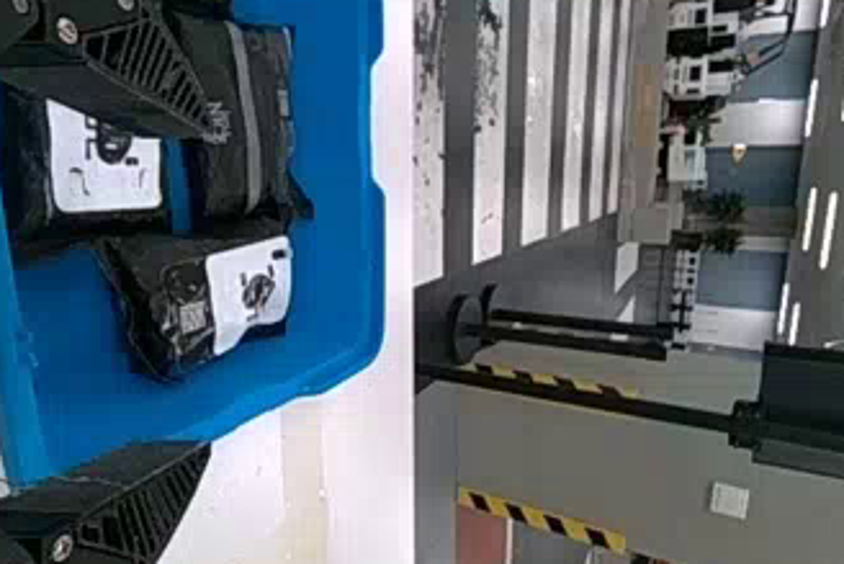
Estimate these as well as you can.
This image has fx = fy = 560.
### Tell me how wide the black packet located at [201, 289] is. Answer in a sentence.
The real-world width of the black packet located at [201, 289] is close to 63 mm.

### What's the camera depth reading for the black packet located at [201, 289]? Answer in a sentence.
The black packet located at [201, 289] sits 280 mm from the camera.

